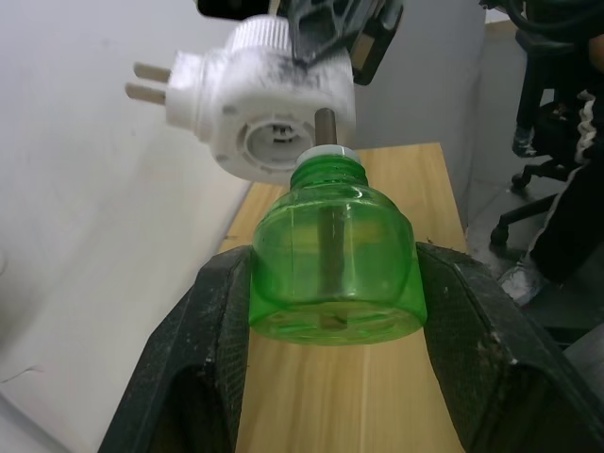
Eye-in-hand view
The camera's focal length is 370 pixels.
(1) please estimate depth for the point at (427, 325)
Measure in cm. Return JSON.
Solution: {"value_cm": 8.5}
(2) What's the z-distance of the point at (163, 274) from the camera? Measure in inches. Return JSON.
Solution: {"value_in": 14.3}
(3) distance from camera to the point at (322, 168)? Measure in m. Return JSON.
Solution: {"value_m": 0.101}
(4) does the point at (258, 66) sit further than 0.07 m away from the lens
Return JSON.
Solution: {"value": true}
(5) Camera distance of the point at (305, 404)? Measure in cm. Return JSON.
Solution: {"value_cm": 27.9}
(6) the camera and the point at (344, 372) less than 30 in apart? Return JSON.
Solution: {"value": true}
